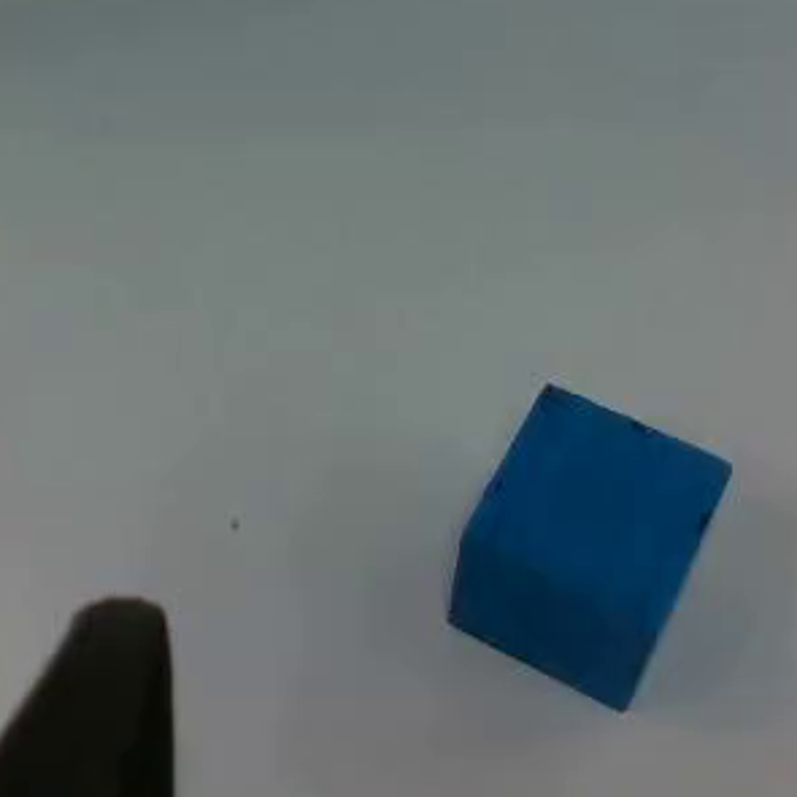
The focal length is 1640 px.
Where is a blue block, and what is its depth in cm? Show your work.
Location: (598, 506)
Opposite edges: (527, 664), (634, 422)
Size in pixels = √((634 - 527)² + (664 - 422)²) = 265 px
Real size ≈ 6.7 cm
Distance from the camera = focal length × real size / size in pixels = 1640 × 6.7 / 265 = 41.5 cm
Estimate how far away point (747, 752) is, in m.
0.403
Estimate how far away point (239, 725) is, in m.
0.411
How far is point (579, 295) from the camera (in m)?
0.493
